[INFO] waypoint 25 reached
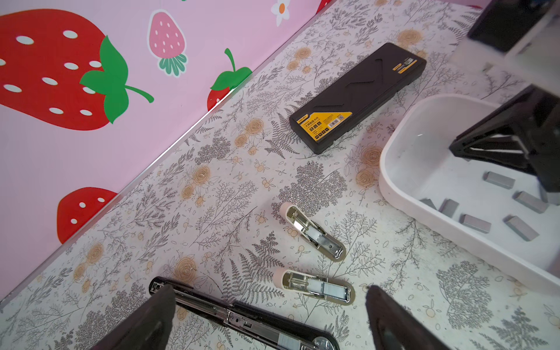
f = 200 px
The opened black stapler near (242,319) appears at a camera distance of 25.9 cm.
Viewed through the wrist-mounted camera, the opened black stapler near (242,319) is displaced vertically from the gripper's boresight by 17.9 cm down.
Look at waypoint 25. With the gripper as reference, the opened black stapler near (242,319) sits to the left.
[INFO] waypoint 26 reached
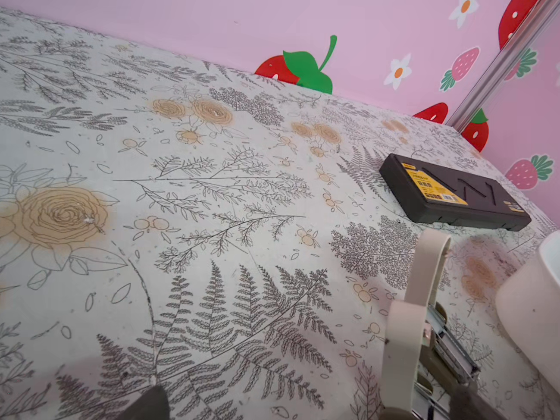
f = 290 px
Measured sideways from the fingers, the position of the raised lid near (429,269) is 7.7 cm right.
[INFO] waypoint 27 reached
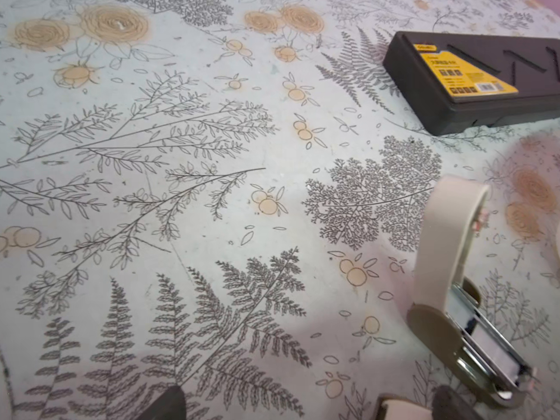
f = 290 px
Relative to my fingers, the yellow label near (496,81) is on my right.
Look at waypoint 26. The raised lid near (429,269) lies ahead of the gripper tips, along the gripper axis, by 9.3 cm.
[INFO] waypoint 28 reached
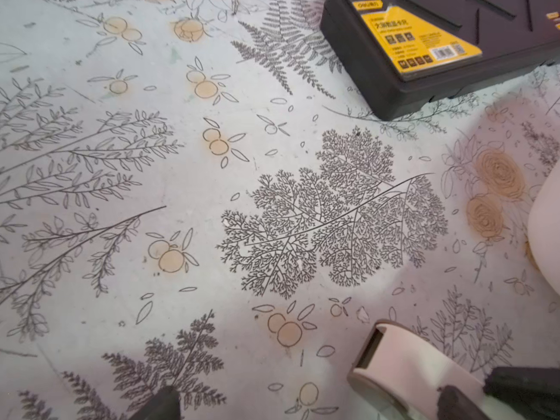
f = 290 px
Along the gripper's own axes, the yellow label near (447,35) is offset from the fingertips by 9.6 cm right, 11.3 cm up and 17.2 cm forward.
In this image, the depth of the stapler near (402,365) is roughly 10.6 cm.
